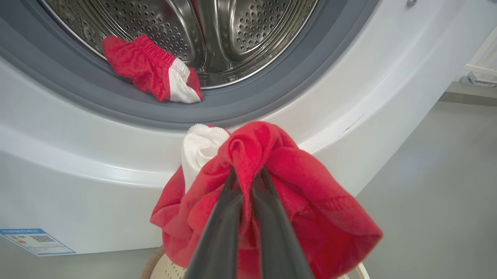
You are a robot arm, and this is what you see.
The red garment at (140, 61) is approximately 5.1 centimetres in width.
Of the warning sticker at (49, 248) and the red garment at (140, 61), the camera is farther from the warning sticker.
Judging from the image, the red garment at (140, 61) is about 12.7 centimetres long.
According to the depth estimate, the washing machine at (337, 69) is 19.9 centimetres from the camera.
